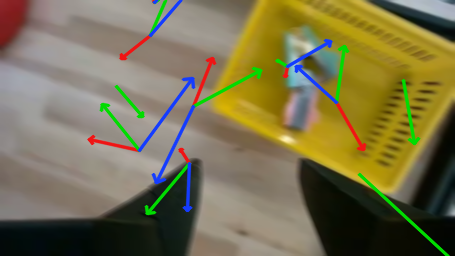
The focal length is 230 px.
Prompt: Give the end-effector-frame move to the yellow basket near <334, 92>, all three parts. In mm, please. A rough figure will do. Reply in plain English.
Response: You'd move 87 mm right, 11 mm up and 120 mm forward.

